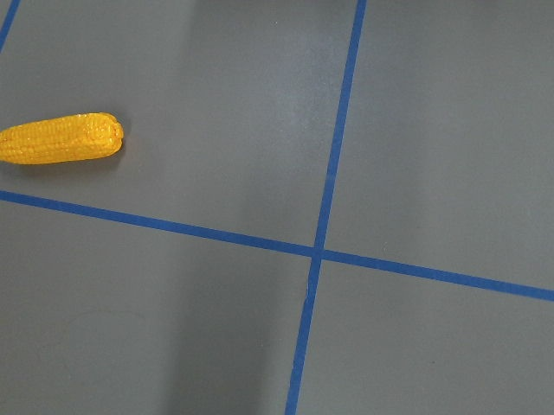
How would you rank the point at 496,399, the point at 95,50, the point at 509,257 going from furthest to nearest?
the point at 95,50 → the point at 509,257 → the point at 496,399

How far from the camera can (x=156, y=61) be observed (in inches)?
17.43

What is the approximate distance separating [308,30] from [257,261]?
260mm

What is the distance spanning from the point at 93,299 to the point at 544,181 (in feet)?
1.523

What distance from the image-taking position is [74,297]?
1.293 ft

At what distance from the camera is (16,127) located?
0.395 m

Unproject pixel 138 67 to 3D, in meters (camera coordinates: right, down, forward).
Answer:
(-0.154, -0.155, 0.443)

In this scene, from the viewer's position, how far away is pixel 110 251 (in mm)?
402

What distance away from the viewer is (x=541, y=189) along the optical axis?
15.64 inches

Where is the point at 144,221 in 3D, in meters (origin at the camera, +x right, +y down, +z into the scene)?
(-0.135, 0.016, 0.407)

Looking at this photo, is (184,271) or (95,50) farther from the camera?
(95,50)

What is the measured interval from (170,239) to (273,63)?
218mm

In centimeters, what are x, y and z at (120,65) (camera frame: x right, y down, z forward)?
(-17.4, -15.7, 44.4)

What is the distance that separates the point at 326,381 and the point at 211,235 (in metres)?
0.177

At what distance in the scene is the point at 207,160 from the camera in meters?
0.417

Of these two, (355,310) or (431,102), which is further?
(431,102)

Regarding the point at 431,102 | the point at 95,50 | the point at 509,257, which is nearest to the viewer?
the point at 509,257

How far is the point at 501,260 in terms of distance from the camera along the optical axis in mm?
385

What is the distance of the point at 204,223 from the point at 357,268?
0.158 m

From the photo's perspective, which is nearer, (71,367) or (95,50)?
(71,367)

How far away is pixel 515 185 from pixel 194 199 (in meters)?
0.324

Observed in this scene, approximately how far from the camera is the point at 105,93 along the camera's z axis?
438mm

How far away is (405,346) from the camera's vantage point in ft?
1.225
